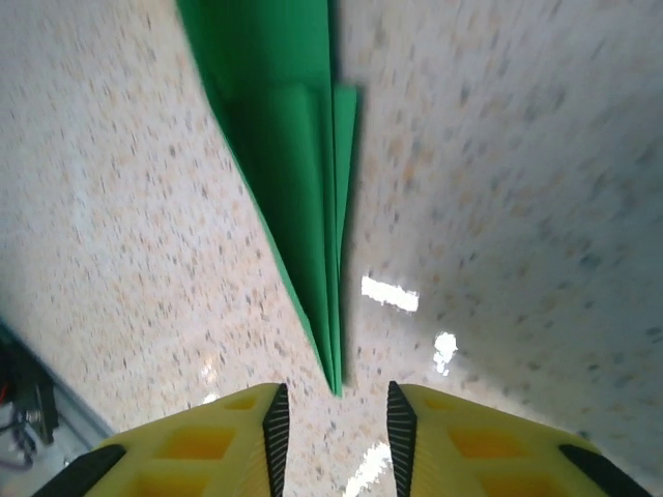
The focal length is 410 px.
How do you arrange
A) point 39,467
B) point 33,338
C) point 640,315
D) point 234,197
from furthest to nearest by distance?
1. point 39,467
2. point 33,338
3. point 234,197
4. point 640,315

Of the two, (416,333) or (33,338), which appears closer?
(416,333)

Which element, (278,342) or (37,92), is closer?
(278,342)

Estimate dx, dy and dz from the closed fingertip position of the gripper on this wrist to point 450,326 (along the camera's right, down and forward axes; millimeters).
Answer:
(29, -16, 11)

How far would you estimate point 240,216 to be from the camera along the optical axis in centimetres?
14.4

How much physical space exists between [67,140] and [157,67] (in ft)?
0.32

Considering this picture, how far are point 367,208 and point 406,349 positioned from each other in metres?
0.04

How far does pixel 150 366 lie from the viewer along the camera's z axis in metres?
0.21

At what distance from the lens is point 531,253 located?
89 millimetres

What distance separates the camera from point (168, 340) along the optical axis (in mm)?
195

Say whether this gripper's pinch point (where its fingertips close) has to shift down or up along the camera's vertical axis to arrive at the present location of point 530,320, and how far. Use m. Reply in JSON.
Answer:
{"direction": "up", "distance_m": 0.019}

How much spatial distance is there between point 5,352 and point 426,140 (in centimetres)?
42.6

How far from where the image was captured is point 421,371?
0.11 m

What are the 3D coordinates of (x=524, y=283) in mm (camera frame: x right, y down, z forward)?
(43, 7, 91)

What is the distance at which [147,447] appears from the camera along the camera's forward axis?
62mm

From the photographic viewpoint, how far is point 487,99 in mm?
87

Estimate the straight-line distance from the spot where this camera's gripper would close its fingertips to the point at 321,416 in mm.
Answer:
53

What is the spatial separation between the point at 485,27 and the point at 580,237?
0.158 ft

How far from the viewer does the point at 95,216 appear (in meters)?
0.21

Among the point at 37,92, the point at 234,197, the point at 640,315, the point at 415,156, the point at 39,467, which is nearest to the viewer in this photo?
the point at 640,315

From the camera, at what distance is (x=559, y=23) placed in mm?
77

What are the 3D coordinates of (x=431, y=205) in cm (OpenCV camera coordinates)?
(2.4, -1.2, 10.0)

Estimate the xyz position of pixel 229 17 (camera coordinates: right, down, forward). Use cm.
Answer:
(-3.2, -7.2, 12.4)

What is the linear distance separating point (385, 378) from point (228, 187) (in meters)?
0.08

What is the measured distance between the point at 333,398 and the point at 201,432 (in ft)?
0.23

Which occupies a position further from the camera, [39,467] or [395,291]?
[39,467]

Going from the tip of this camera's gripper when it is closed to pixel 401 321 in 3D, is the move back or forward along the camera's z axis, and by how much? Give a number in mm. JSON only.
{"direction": "forward", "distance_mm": 20}
